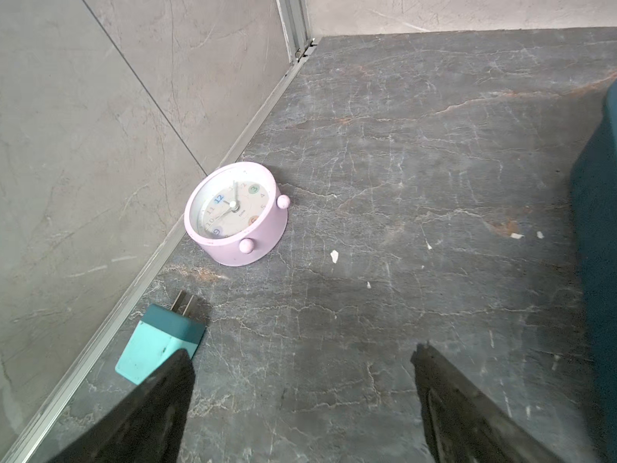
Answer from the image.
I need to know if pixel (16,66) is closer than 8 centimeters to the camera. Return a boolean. false
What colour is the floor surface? Dark grey
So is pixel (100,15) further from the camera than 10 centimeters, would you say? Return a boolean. true
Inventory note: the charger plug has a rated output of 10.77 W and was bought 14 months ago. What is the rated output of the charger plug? The charger plug's rated output is 10.77 W.
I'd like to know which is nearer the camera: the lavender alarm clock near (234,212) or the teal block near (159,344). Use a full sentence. Weighing the lavender alarm clock near (234,212) against the teal block near (159,344) for camera distance, the nearer is the teal block.
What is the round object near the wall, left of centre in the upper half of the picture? It is a small alarm clock.
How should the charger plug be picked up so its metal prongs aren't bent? Grip it by its plastic body
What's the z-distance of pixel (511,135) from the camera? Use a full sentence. The distance from the camera to pixel (511,135) is 23.2 centimeters.
